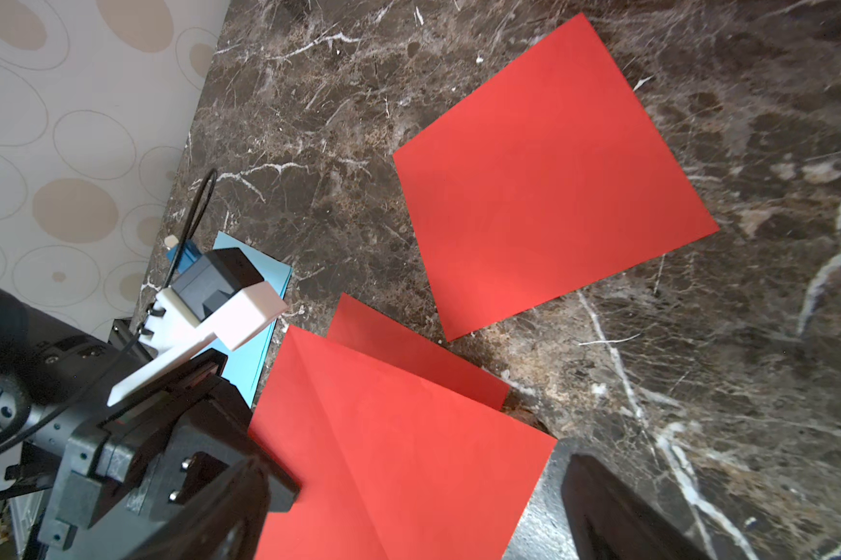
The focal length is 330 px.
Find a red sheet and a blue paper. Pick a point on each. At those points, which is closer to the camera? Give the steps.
Red sheet: pixel (550, 194), depth: about 24.8 cm
Blue paper: pixel (244, 361), depth: about 40.9 cm
Depths: 24.8 < 40.9
Closer to the camera: red sheet
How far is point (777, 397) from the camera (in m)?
0.172
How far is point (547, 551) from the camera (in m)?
0.216
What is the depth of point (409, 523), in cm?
19.2
